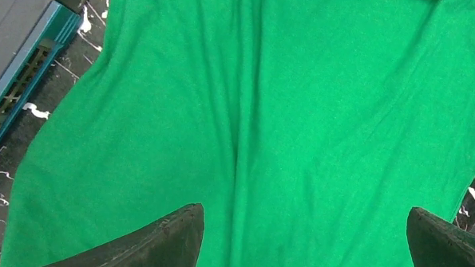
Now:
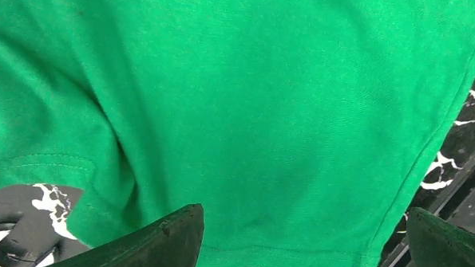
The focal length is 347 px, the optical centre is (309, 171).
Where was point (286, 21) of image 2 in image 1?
[298, 251]
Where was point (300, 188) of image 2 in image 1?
out of view
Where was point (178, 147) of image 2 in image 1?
out of view
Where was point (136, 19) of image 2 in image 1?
[230, 246]
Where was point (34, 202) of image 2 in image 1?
out of view
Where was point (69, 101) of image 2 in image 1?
out of view
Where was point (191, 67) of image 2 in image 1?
out of view
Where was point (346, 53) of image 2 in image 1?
out of view
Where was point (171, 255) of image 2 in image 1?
on the gripper
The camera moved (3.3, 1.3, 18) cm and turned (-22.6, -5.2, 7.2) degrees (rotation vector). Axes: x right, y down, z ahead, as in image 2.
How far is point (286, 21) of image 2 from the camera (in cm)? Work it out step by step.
Same point in image 1: (298, 251)
Lens distortion: small
Corrected for the turn = (298, 251) rotated by (22.6, 5.2, -7.2) degrees = (331, 111)
Parallax in y = 111 - 21 = 90 px
Pixels from centre = 111 - 171 = -60 px
Depth = (focal length * move down - pixels from centre * move ahead) / parallax = (347 * 1.3 - (-60) * 18) / 90 = (451.1 - (-1080)) / 90 = 1531.1 / 90 = 17.0 cm
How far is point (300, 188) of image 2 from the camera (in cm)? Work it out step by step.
Same point in image 1: out of view, so can't triangulate
Depth by eye ~ 21.4 cm
